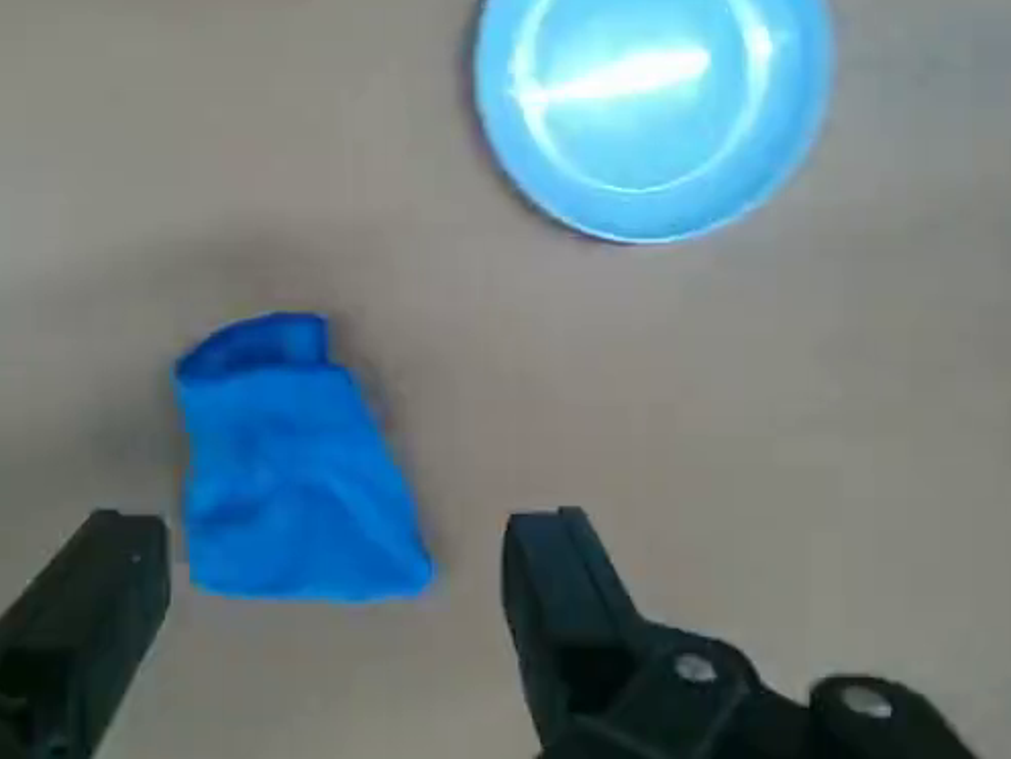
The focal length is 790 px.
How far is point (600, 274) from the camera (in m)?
0.48
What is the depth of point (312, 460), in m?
0.45
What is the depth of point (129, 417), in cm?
48.5
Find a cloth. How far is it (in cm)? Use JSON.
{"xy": [292, 472], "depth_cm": 45.4}
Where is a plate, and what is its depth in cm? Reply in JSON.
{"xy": [651, 58], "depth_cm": 45.7}
